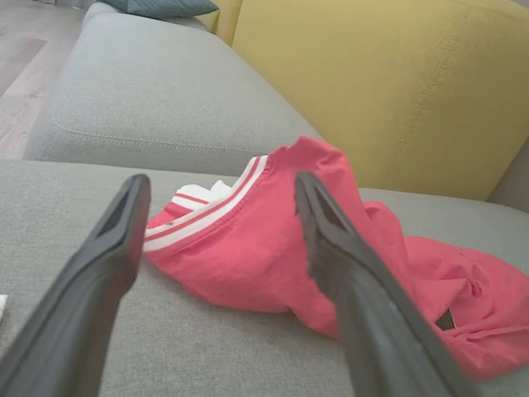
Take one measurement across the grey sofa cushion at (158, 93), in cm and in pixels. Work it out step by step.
Actual span ≈ 50.6 cm
Edge pixels: (55, 85), (287, 103)
Apparent span = √((287 - 55)² + (103 - 85)²) = 233 px
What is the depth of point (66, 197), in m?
0.35
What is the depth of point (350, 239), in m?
0.08
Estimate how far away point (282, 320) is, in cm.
26.4
